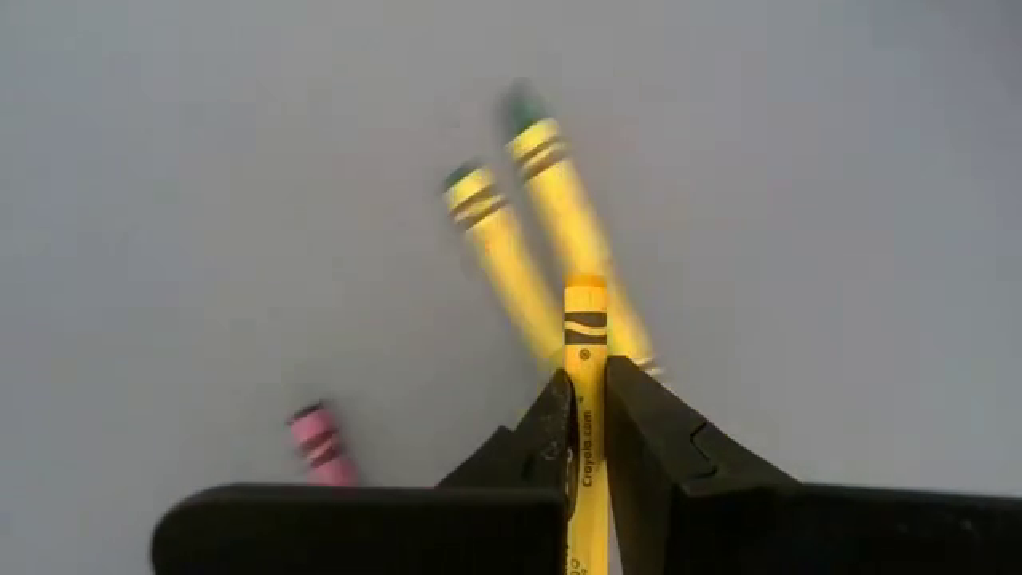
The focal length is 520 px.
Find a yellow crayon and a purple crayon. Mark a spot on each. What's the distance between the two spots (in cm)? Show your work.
Yellow crayon: at (481, 210), depth ≈ 13.5 cm
Purple crayon: at (313, 430), depth ≈ 11.8 cm
Difference across the image ≈ 6.5 cm
Depth difference = 13.5 − 11.8 = 1.7 cm
Total distance = √(difference across the image² + depth difference²) = √(6.5² + 1.7²) = 6.7 cm
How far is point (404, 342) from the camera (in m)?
0.129
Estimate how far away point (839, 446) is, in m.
0.142
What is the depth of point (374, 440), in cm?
12.5
